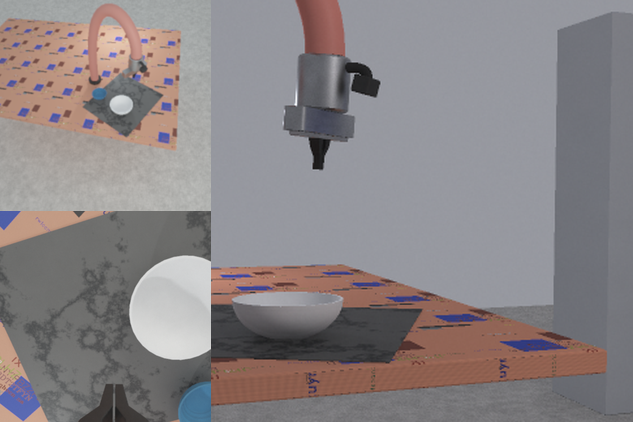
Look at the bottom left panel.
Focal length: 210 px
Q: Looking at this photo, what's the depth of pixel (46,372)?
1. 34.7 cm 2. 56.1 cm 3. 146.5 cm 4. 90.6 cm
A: 1
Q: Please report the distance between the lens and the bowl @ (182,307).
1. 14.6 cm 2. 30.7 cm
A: 2
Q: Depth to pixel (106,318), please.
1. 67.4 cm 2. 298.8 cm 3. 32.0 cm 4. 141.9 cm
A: 3
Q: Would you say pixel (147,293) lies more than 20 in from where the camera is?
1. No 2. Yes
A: 1
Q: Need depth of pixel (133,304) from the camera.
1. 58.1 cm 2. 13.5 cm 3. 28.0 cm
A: 3
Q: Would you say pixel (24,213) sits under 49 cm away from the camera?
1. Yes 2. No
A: 1
